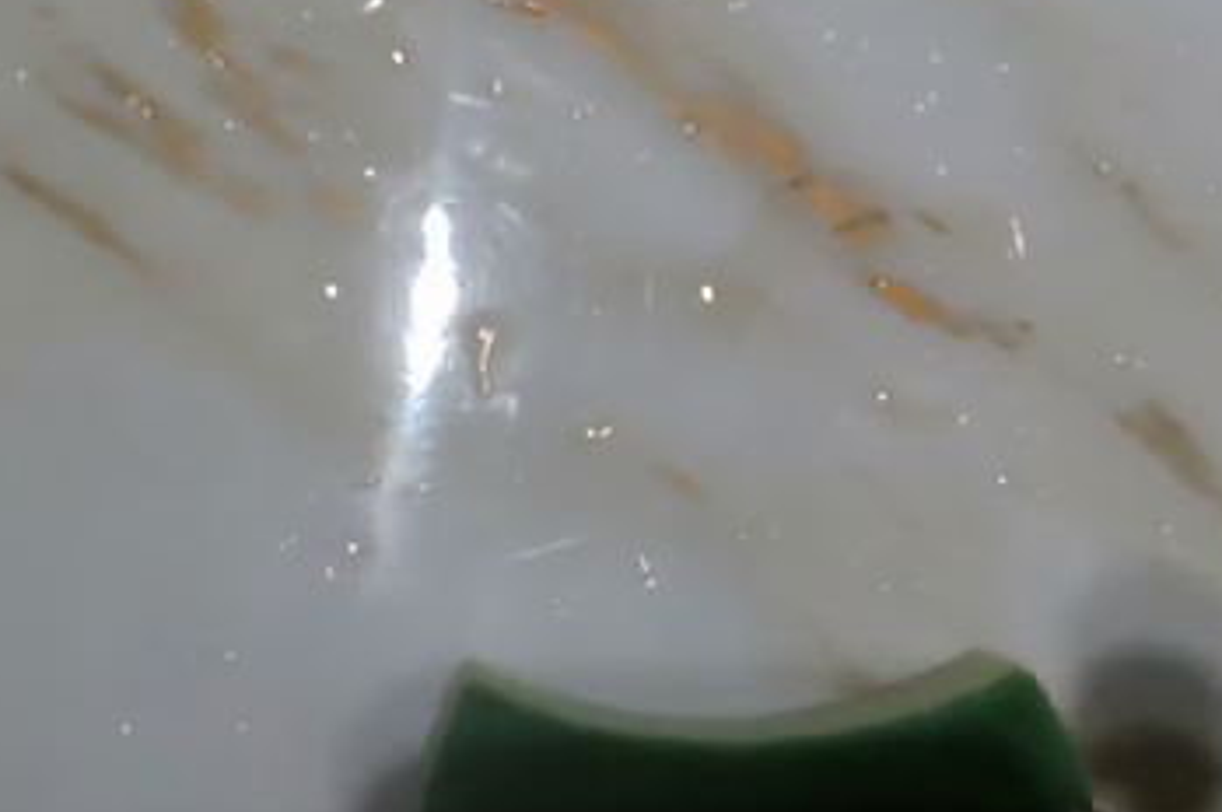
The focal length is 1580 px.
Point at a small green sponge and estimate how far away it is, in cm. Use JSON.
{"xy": [940, 750], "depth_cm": 20.3}
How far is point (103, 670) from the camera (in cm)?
25.0
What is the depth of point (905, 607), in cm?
25.4
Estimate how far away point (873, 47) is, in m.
0.26
